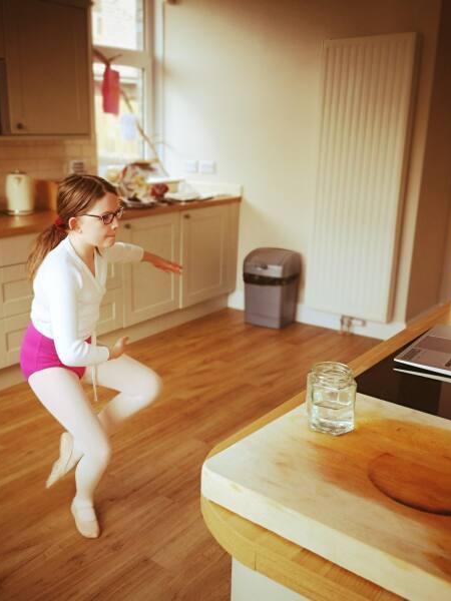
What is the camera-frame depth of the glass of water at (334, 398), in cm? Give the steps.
Opposite edges: (331, 361), (331, 435)
Actual size across the line of sight: about 13.9 cm
Size in pixels = 435 - 361 = 74 px
Focal length: about 620 px
Distance from the camera = focal length * actual size / size in pixels = 620 * 13.9 / 74 = 116.5 cm
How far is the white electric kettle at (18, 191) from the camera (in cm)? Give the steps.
Opposite edges: (20, 172), (20, 215)
Actual size across the line of sight: about 25.9 cm
Size in pixels = 215 - 172 = 43 px
Distance from the camera = focal length * actual size / size in pixels = 620 * 25.9 / 43 = 373.4 cm
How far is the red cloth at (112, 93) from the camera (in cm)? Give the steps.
Opposite edges: (110, 65), (110, 114)
Actual size across the line of sight: about 36.6 cm
Size in pixels = 114 - 65 = 49 px
Distance from the camera = focal length * actual size / size in pixels = 620 * 36.6 / 49 = 463.1 cm
